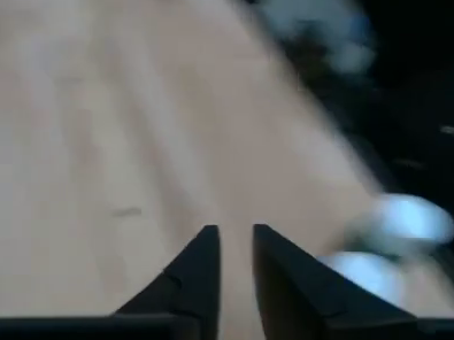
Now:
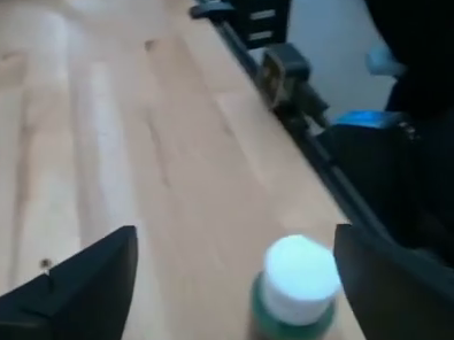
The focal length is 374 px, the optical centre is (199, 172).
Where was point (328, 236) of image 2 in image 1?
[357, 187]
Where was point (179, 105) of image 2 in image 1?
[212, 66]
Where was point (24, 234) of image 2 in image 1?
[100, 185]
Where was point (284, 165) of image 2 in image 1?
[314, 128]
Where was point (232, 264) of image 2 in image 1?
[290, 210]
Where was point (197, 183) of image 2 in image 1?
[245, 140]
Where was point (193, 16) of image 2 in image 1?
out of view
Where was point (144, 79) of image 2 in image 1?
[171, 37]
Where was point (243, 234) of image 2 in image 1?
[293, 185]
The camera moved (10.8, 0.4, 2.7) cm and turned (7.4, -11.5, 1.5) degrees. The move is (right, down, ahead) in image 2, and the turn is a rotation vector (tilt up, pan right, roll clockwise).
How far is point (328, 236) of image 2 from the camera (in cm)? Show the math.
In image 1: (357, 187)
Lens distortion: small
Without the rotation = (357, 187) rotated by (-7.4, 11.5, -1.5) degrees = (459, 235)
Shift in x = 459 - 328 = 131 px
Pixels from centre = 459 - 199 = 260 px
Depth = (focal length · move right - pixels from centre · move ahead) / shift = (374 · 10.8 - 260 · 2.7) / 131 = (4039.2 - 702) / 131 = 3337.2 / 131 = 25.5 cm
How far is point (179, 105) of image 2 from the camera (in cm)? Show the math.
In image 1: (212, 66)
Lens distortion: small
Without the rotation = (212, 66) rotated by (-7.4, 11.5, -1.5) degrees = (285, 113)
Shift in x = 285 - 179 = 106 px
Pixels from centre = 285 - 199 = 86 px
Depth = (focal length · move right - pixels from centre · move ahead) / shift = (374 · 10.8 - 86 · 2.7) / 106 = (4039.2 - 232.2) / 106 = 3807 / 106 = 35.9 cm
